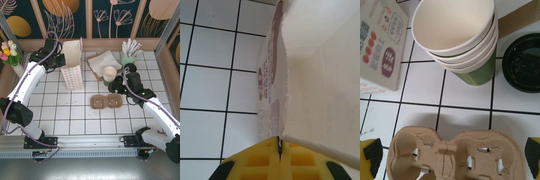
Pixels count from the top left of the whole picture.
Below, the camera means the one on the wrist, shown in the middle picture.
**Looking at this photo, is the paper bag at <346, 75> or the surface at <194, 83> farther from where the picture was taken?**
surface at <194, 83>

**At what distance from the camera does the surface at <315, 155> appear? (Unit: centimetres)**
6.8

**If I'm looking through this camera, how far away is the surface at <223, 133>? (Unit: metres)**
0.330

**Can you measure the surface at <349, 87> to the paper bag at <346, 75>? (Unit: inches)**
0.8

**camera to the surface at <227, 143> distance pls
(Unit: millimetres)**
327

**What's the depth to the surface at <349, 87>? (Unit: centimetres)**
23.6

